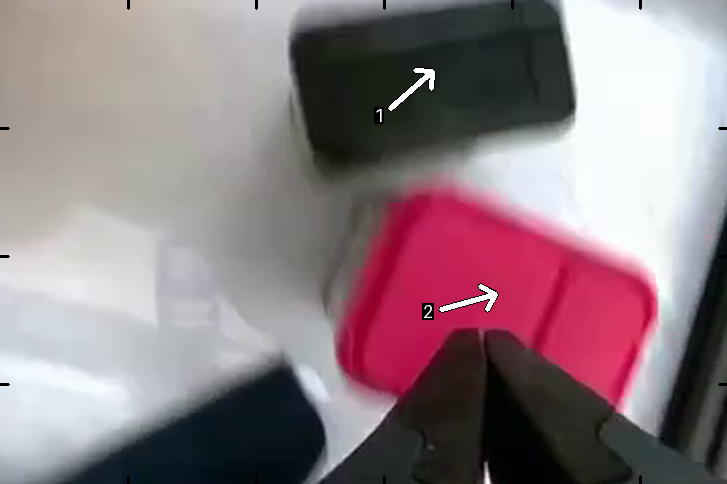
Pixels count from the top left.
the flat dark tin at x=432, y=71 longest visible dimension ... 2.3 inches
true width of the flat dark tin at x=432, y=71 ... 1.2 inches
